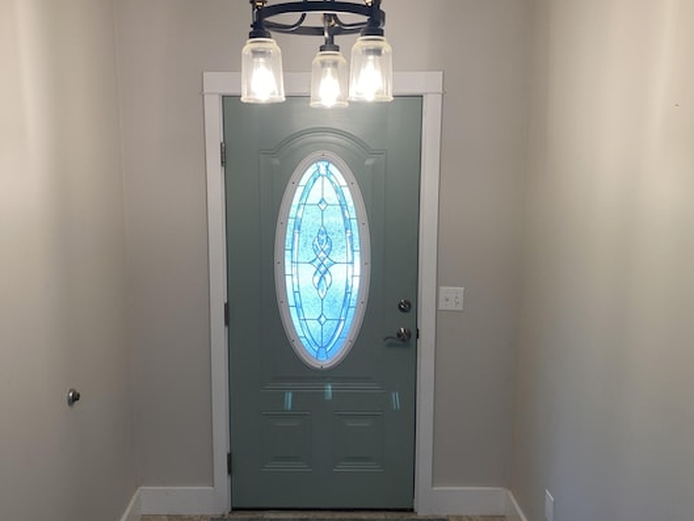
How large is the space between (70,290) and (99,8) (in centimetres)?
119

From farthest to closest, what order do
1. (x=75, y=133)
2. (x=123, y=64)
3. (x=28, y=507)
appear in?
(x=123, y=64) → (x=75, y=133) → (x=28, y=507)

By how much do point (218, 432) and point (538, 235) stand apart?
178cm

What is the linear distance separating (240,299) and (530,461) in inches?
60.1

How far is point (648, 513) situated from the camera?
1650 mm

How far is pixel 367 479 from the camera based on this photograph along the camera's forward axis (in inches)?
115

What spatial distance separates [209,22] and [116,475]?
2077 mm

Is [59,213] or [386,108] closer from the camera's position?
[59,213]

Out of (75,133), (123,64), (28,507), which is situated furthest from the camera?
(123,64)

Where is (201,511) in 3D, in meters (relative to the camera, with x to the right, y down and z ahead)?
(-0.73, 1.25, 2.89)

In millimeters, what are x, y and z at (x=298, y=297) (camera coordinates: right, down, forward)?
(-236, 177, 2767)

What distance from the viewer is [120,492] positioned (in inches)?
103

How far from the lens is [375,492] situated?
2928 millimetres

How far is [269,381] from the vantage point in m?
2.83

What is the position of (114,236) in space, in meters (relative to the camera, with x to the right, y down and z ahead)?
(-1.04, -0.11, 2.53)

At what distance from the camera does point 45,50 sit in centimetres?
187

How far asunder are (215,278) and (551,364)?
60.6 inches

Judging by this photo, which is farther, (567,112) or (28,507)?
(567,112)

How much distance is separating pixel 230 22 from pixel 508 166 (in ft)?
4.70

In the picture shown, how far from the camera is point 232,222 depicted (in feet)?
8.85

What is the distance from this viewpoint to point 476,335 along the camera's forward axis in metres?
2.81

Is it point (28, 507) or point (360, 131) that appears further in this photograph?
point (360, 131)

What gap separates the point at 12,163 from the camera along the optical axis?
166cm
